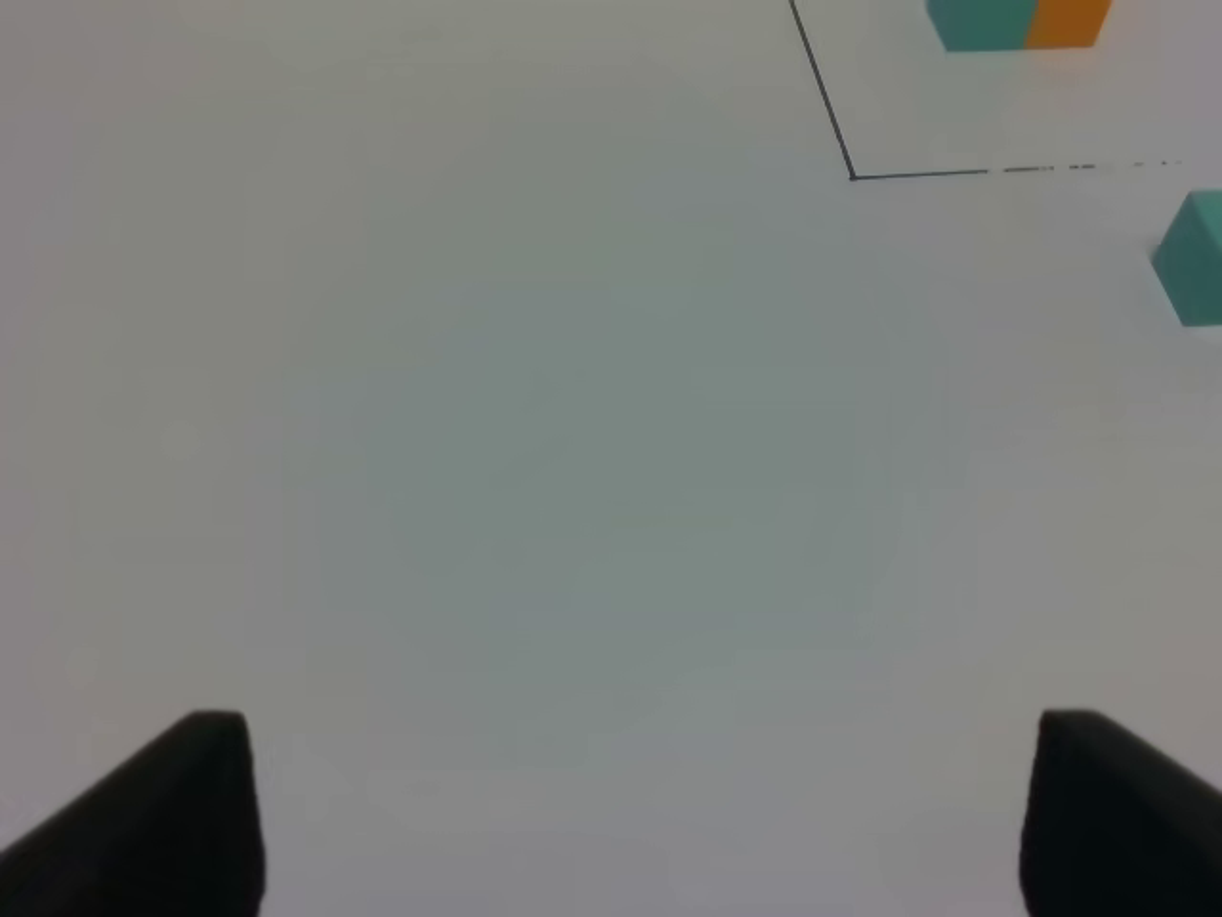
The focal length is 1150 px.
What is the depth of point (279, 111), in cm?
55.3
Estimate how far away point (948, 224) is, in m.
0.526
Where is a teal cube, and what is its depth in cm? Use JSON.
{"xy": [1194, 258], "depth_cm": 48.7}
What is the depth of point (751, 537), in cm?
41.3
